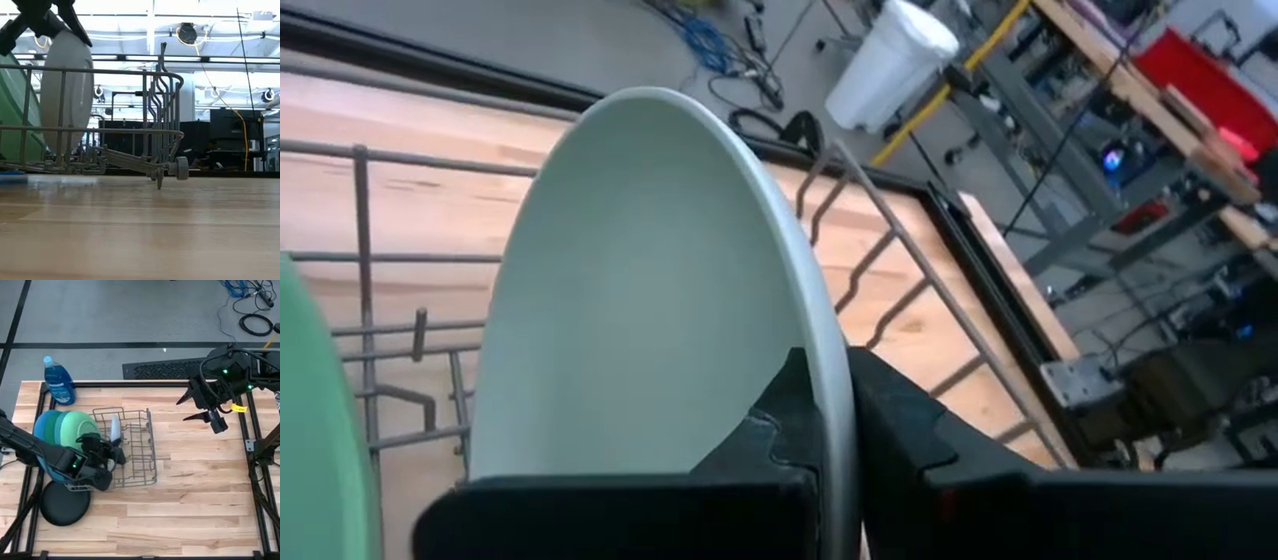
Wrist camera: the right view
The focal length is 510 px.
The pale plate located at (657, 296) is on the left or the right of the end effector?
Options: right | left
left
If the hand keeps moving straight where it points, how far until the fingertips are level with the pale plate located at (657, 296)?
Options: 5.2 centimeters | 2.9 centimeters
5.2 centimeters
